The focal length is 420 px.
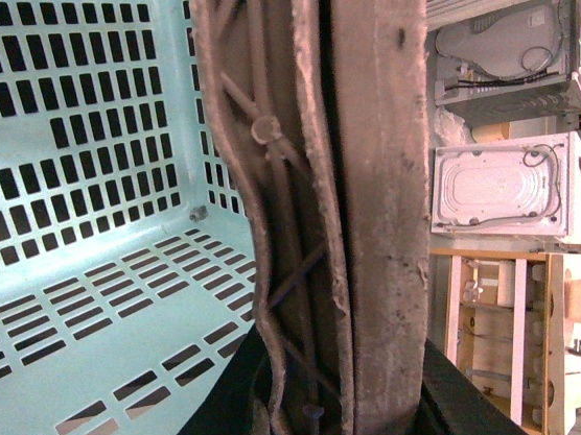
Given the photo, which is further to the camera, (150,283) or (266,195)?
(150,283)

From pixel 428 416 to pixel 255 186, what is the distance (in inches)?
1.93

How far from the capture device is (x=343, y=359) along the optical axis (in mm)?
68

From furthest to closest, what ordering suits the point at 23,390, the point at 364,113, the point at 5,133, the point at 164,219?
1. the point at 164,219
2. the point at 5,133
3. the point at 23,390
4. the point at 364,113

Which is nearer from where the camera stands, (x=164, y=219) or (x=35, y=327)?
(x=35, y=327)

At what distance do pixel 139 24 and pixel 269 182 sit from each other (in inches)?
11.77

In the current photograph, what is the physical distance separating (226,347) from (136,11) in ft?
0.83

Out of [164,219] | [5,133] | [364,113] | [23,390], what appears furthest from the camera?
[164,219]

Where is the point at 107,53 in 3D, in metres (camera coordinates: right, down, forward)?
(-0.135, -0.121, 0.305)

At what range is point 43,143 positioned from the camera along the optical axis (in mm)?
290

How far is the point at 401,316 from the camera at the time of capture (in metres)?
0.07

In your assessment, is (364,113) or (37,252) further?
(37,252)

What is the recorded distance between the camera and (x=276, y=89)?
71 mm

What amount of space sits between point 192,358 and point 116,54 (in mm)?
227

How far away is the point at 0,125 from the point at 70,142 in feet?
0.14

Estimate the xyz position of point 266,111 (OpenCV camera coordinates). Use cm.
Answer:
(-0.4, -1.8, 7.1)

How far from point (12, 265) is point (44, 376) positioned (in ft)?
0.33

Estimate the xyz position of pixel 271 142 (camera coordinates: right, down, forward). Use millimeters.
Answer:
(-3, -13, 72)

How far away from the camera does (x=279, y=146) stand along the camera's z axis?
7.2cm

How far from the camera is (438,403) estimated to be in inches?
2.66

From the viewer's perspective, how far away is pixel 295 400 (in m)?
0.07

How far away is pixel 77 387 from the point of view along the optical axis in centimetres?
23.7

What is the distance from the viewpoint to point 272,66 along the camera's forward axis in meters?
0.07
